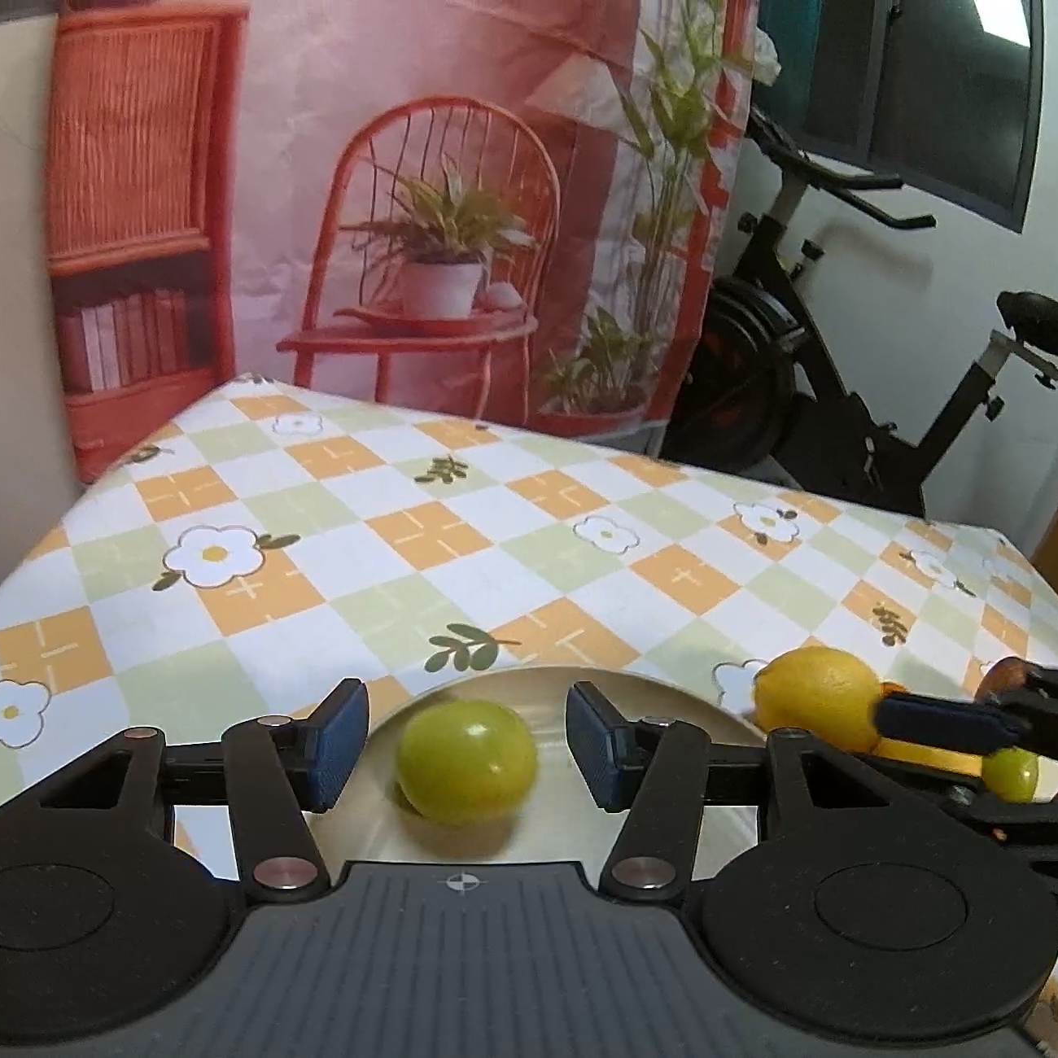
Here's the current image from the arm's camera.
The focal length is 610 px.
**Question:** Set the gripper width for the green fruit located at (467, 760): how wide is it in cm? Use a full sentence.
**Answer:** The true width of the green fruit located at (467, 760) is 4.9 centimeters.

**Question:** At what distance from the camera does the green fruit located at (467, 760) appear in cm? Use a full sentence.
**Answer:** From the lens, the green fruit located at (467, 760) is about 18.7 centimeters away.

